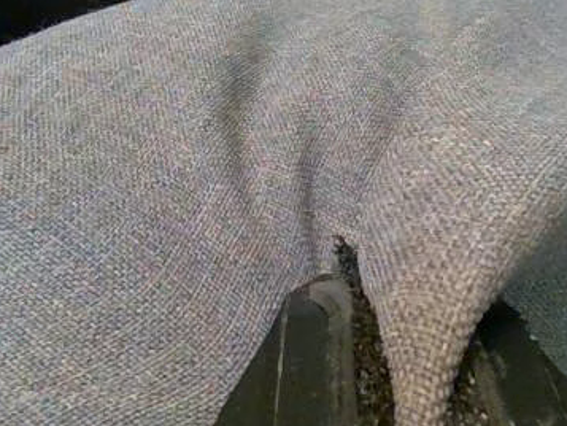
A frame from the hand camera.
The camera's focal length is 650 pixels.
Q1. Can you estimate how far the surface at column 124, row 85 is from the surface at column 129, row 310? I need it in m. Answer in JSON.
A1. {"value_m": 0.050}

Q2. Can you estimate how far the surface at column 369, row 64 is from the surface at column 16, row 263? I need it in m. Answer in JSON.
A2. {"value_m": 0.073}

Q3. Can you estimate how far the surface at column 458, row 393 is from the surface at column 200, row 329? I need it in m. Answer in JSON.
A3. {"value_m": 0.043}

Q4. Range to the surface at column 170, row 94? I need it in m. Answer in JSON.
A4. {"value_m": 0.126}

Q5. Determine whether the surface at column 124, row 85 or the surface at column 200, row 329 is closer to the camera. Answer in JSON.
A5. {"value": "surface at column 200, row 329"}

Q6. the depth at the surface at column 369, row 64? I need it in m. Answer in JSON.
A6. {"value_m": 0.128}

